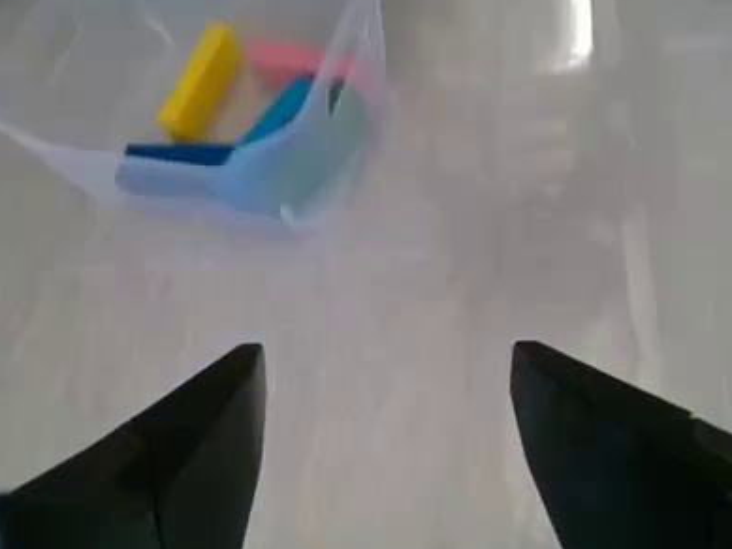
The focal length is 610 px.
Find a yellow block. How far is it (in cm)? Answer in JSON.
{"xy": [194, 102], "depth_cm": 36.1}
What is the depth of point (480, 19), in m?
0.366
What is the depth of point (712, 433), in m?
0.071
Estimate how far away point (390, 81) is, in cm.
36.2
